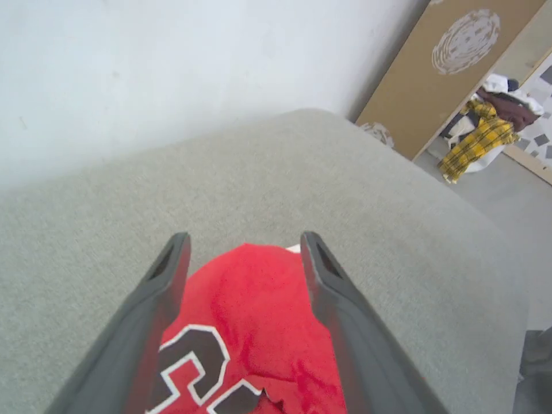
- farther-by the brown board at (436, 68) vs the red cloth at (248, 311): 25.6 inches
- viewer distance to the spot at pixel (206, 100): 20.7 inches
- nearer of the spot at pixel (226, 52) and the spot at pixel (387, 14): The spot at pixel (226, 52)
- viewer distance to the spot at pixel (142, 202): 11.2 inches
